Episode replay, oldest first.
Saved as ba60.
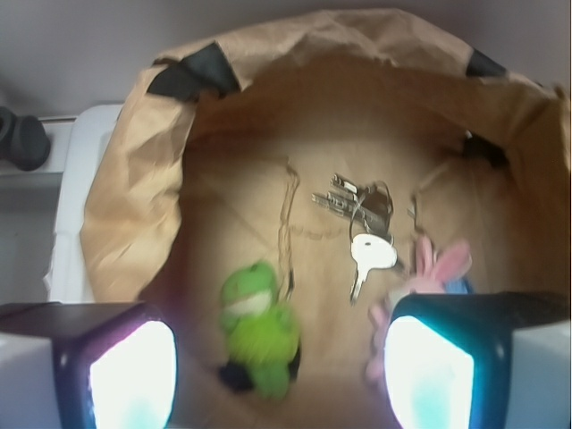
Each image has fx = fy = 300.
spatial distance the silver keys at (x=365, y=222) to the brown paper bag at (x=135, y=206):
17 cm.
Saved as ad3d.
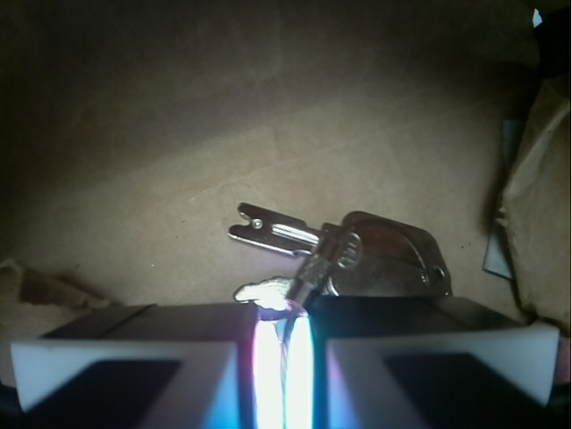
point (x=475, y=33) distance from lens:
8 cm.
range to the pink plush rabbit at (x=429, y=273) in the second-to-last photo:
20 cm.
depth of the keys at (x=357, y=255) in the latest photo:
8 cm.
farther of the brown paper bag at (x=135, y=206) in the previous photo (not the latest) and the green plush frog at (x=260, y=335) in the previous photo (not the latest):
The green plush frog.
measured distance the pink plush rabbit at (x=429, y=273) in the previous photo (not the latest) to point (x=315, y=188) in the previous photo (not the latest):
10 cm.
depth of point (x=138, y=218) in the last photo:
7 cm.
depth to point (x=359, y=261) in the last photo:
8 cm.
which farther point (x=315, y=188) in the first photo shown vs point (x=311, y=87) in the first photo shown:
Point (x=315, y=188) in the first photo shown.
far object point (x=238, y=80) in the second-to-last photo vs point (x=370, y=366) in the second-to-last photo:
Point (x=370, y=366) in the second-to-last photo.
